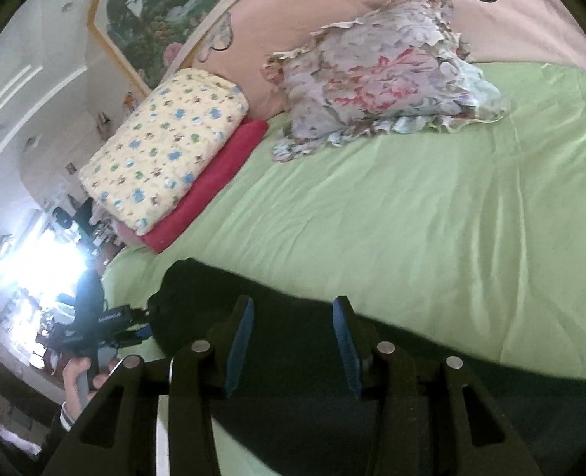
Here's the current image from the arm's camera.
> As seen in the photo, which lies farther from the camera: point (489, 234) or the patterned quilt @ (166, 147)?
A: the patterned quilt @ (166, 147)
B: point (489, 234)
A: the patterned quilt @ (166, 147)
> Need depth of the floral pillow @ (372, 73) from the camera.
A: 191 mm
B: 309 mm
C: 73 mm
D: 118 mm
B: 309 mm
> How far away does point (490, 201) sit from the point where this was shot?
A: 89 mm
B: 181 mm
C: 44 mm
D: 367 mm
B: 181 mm
> Determine whether point (319, 392) is positioned at a distance of less than 70 mm from the camera.
A: No
B: Yes
A: No
